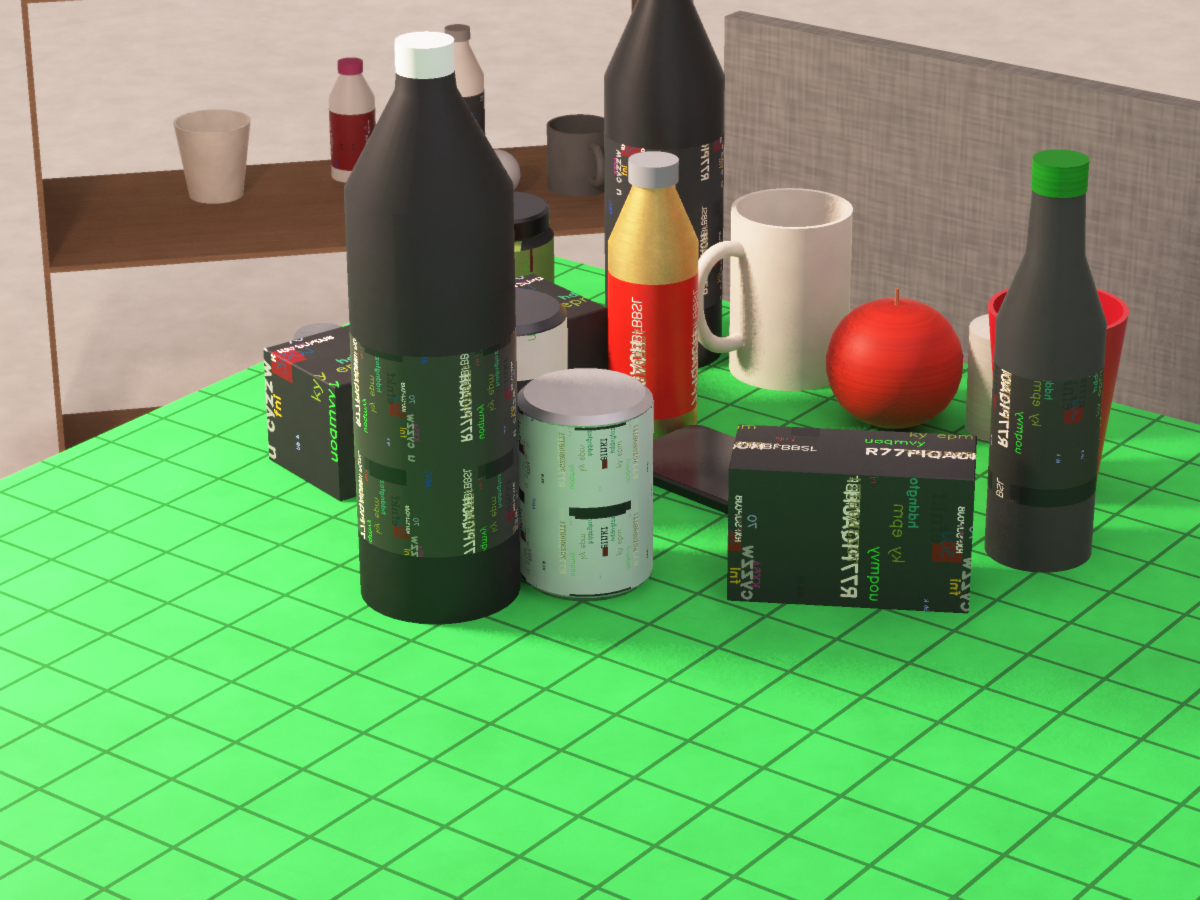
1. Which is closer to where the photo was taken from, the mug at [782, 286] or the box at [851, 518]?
The box.
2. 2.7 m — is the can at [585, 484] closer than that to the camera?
Yes.
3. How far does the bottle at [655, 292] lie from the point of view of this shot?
~1.81 m.
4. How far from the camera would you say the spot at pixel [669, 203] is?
~1.80 m.
